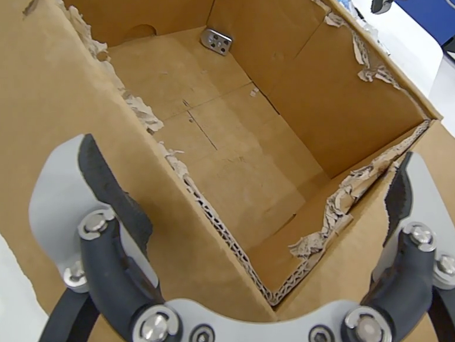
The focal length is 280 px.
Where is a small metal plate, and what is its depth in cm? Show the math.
Location: (217, 41)
Edge pixels: (201, 34), (230, 48)
Size in the image = √((230 − 201)² + (48 − 34)²) = 32 px
Real size ≈ 4.6 cm
Distance from the camera = focal length × real size ÷ size in the image = 280 × 4.6 ÷ 32 = 40.2 cm
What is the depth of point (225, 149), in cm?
34.2
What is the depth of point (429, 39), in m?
0.74
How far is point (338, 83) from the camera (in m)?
0.34
